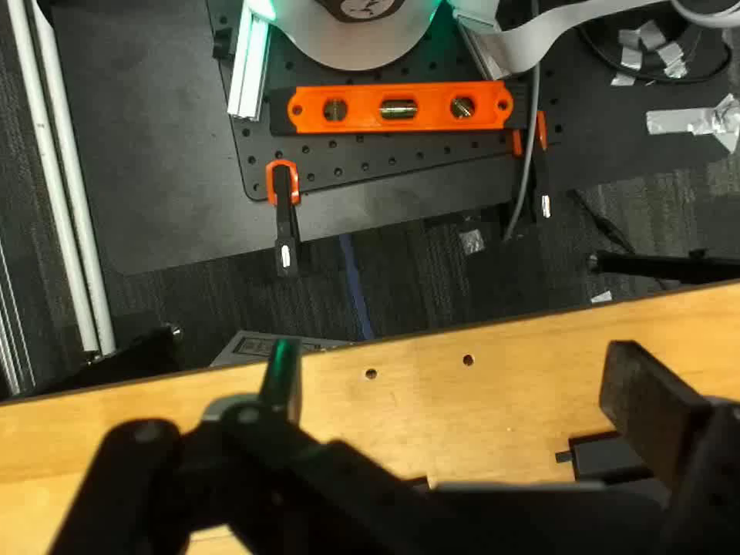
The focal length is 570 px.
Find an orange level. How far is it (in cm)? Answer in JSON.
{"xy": [364, 109], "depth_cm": 50.8}
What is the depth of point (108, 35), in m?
0.53
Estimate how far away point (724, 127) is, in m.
0.52
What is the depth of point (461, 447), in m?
0.47
